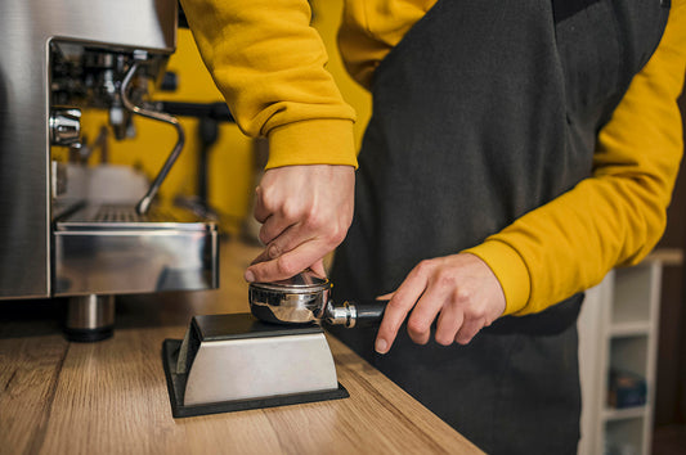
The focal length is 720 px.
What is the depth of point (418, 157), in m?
0.827
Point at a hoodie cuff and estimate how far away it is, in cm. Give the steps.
Pixel: (313, 143)
Endpoints: (269, 147), (354, 140)
Span in pixels = √((354 - 269)² + (147 - 140)²) = 85 px
Actual span ≈ 7.1 cm
Depth = focal length · actual span / span in pixels = 720 · 7.1 / 85 = 60.1 cm
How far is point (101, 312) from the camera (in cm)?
74.4
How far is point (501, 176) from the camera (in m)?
0.827
